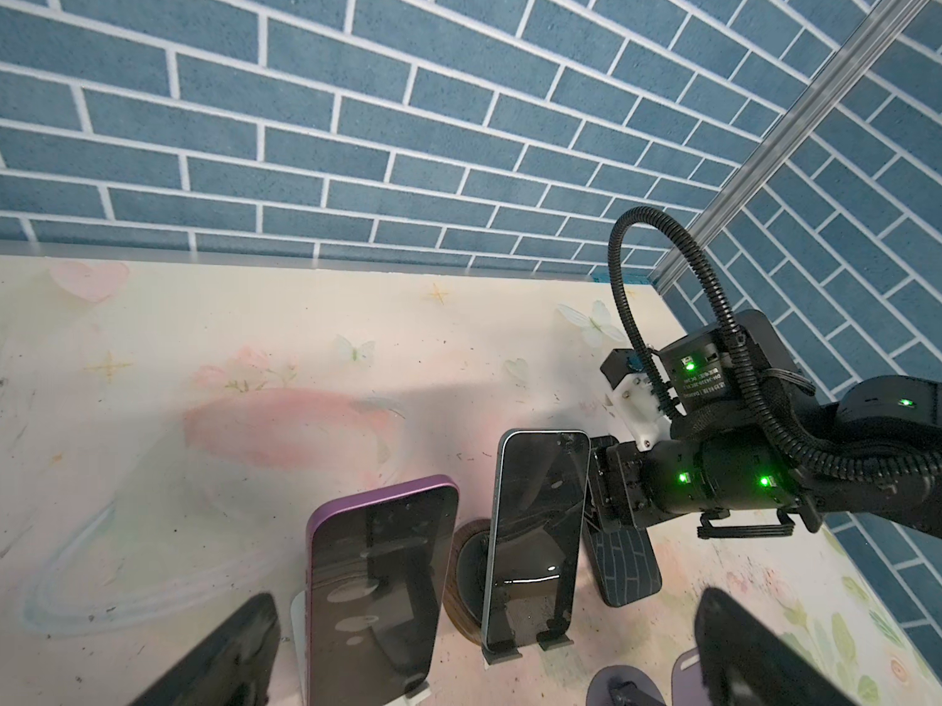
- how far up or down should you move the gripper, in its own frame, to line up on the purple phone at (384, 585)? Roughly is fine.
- Down by 10 cm
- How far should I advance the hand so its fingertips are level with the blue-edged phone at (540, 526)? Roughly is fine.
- Roughly 15 cm
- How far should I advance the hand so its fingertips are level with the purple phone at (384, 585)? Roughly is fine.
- Roughly 7 cm
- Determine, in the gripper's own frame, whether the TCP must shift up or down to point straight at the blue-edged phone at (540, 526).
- Down
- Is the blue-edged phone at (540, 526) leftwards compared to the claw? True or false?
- False
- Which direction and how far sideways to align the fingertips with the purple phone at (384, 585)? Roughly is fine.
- Left by 5 cm
